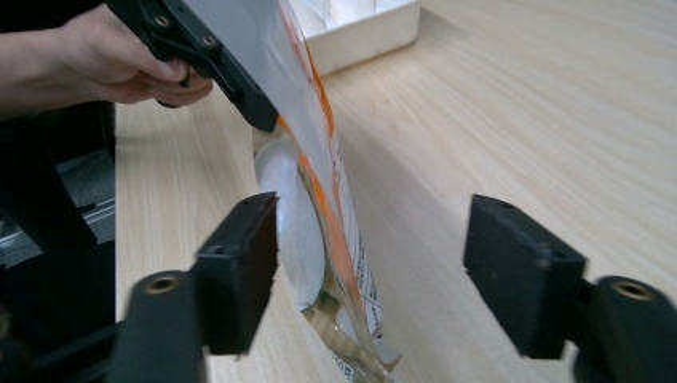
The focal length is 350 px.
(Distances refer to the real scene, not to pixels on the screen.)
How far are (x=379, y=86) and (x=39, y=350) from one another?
38.0 centimetres

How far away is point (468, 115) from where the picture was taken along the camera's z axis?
0.30 meters

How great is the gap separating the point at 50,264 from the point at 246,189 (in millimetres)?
255

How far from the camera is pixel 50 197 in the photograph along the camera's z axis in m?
0.46

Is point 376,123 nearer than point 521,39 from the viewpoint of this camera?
Yes

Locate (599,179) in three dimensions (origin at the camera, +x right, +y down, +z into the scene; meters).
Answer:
(0.179, -0.008, 0.235)

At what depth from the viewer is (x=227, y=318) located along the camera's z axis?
0.231 ft

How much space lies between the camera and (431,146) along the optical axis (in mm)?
282

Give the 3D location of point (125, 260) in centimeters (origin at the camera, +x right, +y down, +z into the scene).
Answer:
(-15.7, 5.2, 25.5)

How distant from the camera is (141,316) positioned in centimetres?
5.8

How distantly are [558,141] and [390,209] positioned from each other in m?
0.14

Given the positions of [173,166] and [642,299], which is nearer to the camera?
[642,299]

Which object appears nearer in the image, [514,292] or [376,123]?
[514,292]

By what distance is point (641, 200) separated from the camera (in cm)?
22.0

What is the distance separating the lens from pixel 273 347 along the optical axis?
0.20m

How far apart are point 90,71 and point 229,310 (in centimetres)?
25.2

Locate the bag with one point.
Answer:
(320,184)

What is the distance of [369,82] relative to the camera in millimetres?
358
